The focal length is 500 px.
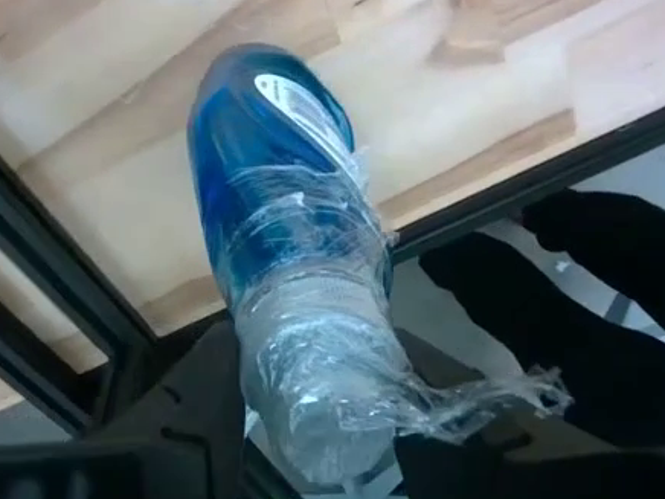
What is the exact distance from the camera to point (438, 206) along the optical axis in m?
0.271

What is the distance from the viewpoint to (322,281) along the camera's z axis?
0.105m

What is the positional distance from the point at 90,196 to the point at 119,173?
2.0 centimetres

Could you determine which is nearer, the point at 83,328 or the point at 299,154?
the point at 299,154

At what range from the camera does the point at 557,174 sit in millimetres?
265

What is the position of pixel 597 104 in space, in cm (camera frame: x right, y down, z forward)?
(12.6, -6.9, 25.3)

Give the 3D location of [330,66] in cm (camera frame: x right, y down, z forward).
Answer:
(-0.2, -8.0, 21.9)

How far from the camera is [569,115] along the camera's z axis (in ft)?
0.834

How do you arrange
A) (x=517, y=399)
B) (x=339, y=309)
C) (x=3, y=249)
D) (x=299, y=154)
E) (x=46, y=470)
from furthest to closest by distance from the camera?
(x=3, y=249) > (x=299, y=154) > (x=339, y=309) > (x=517, y=399) > (x=46, y=470)

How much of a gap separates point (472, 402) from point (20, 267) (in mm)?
221

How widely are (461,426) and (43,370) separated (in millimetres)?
257

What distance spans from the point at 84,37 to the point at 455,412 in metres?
0.202

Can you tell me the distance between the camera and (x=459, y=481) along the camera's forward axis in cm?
7.2

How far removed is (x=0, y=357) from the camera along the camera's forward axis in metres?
0.240

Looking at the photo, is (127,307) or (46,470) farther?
(127,307)

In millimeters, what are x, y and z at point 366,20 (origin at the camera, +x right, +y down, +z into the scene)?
(14, -96, 211)

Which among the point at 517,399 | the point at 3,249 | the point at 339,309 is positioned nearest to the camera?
the point at 517,399

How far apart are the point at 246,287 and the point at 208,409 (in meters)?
0.046

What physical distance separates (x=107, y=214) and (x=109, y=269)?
0.106 feet

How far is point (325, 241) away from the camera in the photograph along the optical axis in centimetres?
11.7

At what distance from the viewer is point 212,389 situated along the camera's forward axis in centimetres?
7.2

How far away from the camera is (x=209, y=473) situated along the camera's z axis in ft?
0.200

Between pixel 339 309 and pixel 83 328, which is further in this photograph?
pixel 83 328
